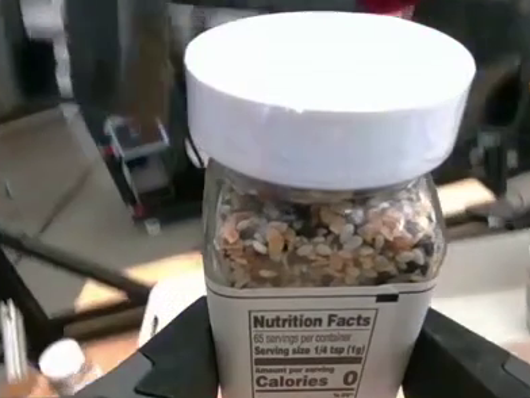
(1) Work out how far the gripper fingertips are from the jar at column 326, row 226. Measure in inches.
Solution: 2.0
